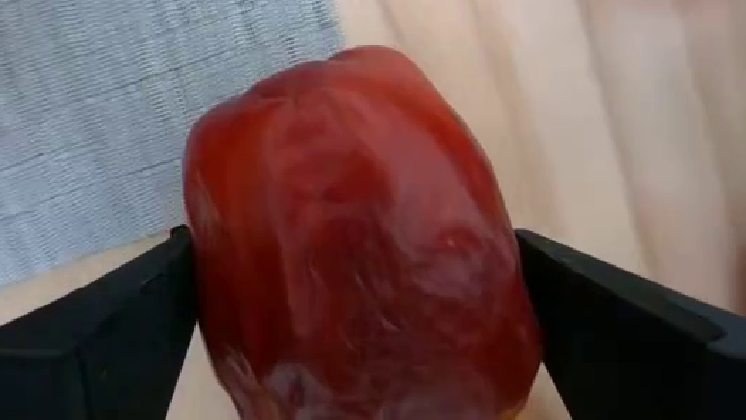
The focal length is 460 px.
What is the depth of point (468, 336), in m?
0.08
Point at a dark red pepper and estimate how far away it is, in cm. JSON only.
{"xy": [351, 236], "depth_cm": 7.9}
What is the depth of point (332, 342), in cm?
7.9
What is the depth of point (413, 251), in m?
0.08
